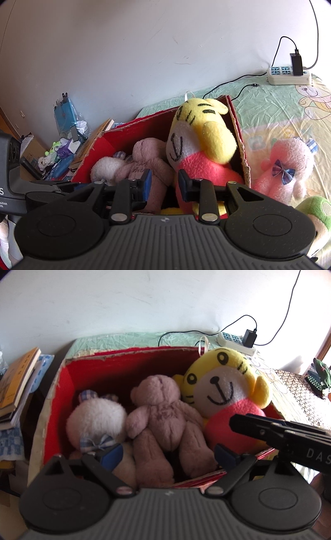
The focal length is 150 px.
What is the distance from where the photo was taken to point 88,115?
0.877 m

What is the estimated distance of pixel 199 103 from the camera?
0.189 metres

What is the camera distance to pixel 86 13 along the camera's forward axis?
0.463m

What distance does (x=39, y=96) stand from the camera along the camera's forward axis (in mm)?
889

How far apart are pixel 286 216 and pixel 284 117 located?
1.188 ft

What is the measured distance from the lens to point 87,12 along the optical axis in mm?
460

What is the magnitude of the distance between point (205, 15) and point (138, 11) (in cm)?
25.5

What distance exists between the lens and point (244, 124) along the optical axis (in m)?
0.353

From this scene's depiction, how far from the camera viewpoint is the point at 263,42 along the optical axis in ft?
1.361

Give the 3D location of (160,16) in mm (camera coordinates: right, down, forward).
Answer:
(-20, -439, 451)

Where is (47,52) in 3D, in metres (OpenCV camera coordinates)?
(-0.711, -0.495, 0.626)

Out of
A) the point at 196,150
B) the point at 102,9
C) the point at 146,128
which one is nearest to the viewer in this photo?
the point at 196,150

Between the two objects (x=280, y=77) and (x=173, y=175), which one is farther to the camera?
(x=280, y=77)

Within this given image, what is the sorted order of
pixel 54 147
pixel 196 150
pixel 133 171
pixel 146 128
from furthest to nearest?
pixel 54 147 → pixel 146 128 → pixel 133 171 → pixel 196 150

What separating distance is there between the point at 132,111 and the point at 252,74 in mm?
596

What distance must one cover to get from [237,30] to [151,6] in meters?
0.328

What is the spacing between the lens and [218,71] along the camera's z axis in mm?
549

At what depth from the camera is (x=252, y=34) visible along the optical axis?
0.408 meters

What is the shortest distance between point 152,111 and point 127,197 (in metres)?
0.600

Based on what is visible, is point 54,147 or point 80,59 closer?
point 80,59

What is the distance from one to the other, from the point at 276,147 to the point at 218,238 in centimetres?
21.9

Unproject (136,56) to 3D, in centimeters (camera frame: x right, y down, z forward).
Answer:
(-12.1, -32.9, 58.3)
